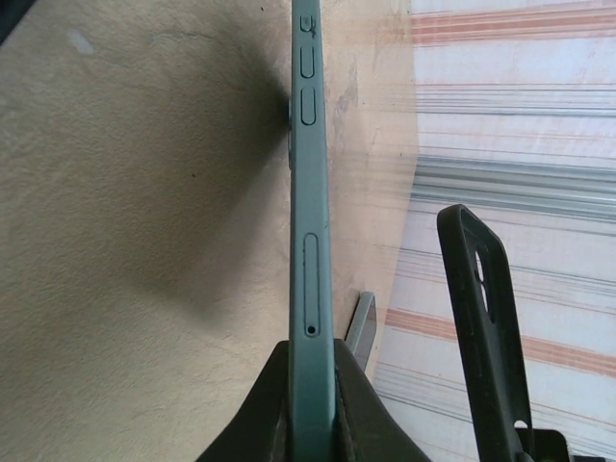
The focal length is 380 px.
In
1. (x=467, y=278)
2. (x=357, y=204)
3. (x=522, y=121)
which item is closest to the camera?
(x=467, y=278)

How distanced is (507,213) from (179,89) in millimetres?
635

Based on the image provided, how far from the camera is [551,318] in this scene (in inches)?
21.44

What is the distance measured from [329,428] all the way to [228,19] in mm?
116

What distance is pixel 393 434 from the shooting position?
0.056 m

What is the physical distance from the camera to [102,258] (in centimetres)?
8.6

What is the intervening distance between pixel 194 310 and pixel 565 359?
0.589m

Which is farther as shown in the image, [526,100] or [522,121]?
[522,121]

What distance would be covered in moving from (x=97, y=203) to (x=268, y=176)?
0.261 feet

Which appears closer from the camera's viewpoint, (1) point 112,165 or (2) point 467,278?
(1) point 112,165

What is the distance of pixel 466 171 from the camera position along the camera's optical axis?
63.3cm

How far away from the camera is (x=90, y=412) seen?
89mm

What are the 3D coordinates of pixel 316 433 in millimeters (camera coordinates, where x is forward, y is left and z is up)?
(63, -2, -35)

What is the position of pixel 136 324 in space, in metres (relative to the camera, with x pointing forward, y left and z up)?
(0.099, 0.044, -0.025)

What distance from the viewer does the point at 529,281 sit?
0.570 metres

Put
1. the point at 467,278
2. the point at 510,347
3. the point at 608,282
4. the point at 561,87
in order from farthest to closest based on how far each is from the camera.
the point at 608,282 > the point at 561,87 > the point at 510,347 > the point at 467,278

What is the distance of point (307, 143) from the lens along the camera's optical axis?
0.084 meters

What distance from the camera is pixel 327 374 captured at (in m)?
0.067

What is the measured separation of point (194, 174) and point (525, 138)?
0.559 metres

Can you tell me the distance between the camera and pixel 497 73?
0.446 meters

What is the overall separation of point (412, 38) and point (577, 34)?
0.162 metres

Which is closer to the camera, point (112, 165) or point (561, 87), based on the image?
point (112, 165)

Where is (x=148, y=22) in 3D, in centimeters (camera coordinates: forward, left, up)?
(8.9, 3.7, 4.9)
